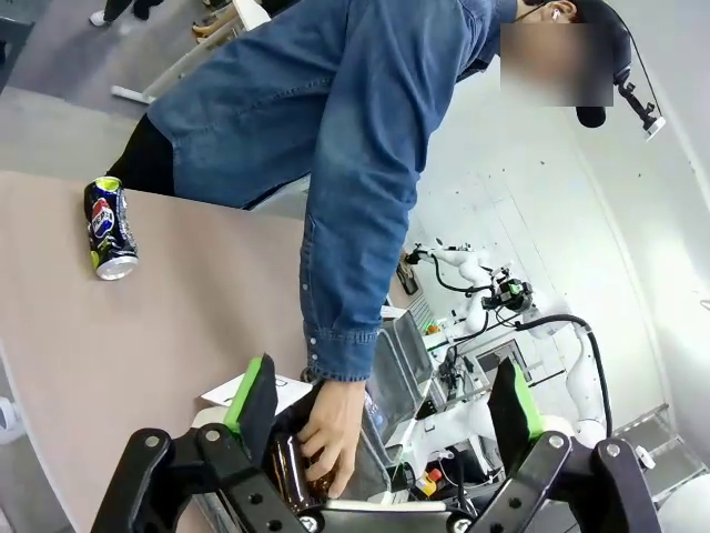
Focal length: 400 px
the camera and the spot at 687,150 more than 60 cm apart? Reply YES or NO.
YES.

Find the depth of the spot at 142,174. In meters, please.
I'd estimate 0.634 m.

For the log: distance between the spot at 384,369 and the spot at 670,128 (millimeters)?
The distance is about 2073 mm.

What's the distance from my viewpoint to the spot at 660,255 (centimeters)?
I'd say 237.4 cm.

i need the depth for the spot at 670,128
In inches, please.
The depth is 64.2 in.

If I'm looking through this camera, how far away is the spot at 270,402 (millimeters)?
Close to 127 mm.

